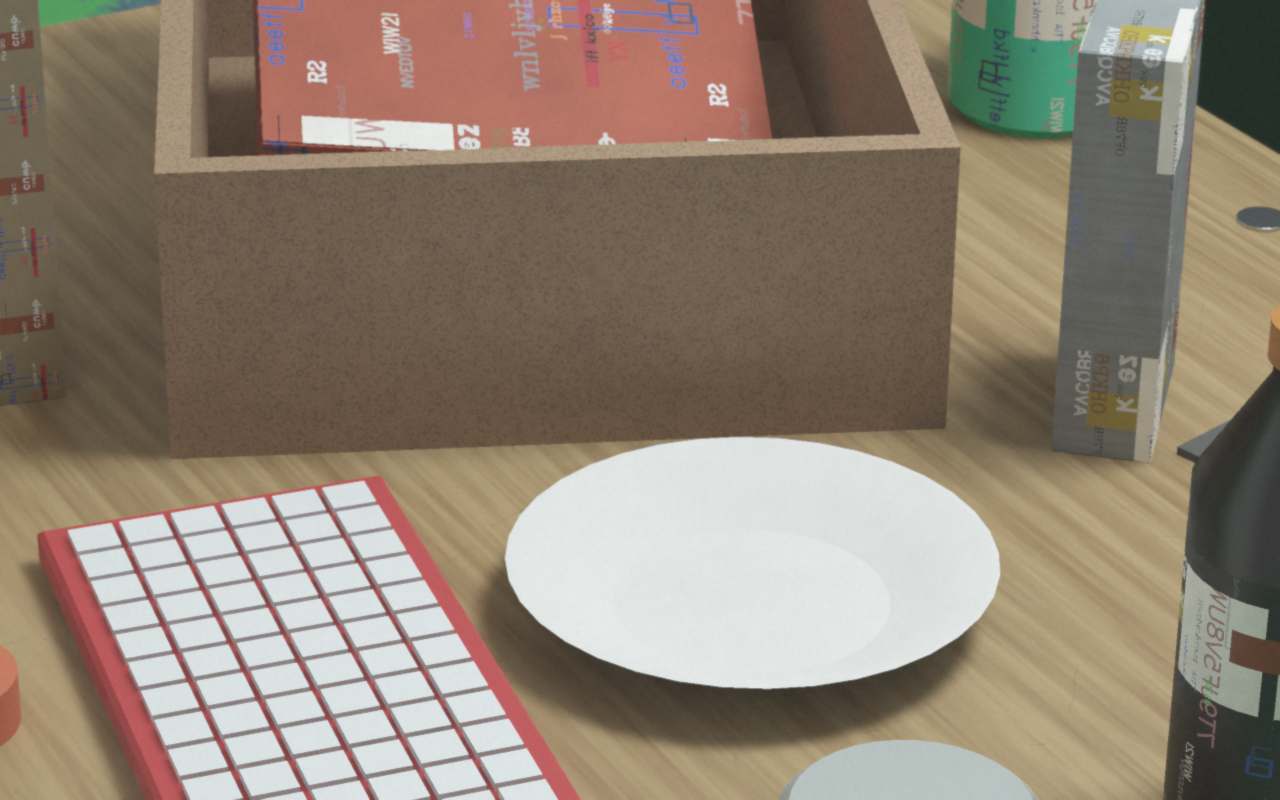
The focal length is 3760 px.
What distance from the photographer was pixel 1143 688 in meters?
1.301

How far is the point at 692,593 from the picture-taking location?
1.347 meters

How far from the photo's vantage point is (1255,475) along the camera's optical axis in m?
1.141

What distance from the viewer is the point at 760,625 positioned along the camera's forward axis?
1328mm

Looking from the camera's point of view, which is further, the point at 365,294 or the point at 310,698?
the point at 365,294

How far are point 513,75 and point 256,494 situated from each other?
0.962 ft

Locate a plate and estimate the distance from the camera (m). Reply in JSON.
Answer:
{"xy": [752, 562], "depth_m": 1.367}

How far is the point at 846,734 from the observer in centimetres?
127.4

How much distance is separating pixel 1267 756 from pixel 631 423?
1.175 ft

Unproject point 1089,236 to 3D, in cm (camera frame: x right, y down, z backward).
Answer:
(16.8, -6.1, -140.4)

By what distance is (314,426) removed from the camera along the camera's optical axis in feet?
4.721

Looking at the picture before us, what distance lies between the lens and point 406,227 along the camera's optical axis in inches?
55.25

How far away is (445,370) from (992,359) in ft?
0.763

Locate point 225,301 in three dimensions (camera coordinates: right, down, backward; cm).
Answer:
(-15.5, -3.7, -141.1)

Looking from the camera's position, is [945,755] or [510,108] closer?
[945,755]

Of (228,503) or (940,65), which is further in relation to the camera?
(940,65)

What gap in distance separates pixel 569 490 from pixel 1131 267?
227 millimetres

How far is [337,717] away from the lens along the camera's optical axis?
4.110 ft
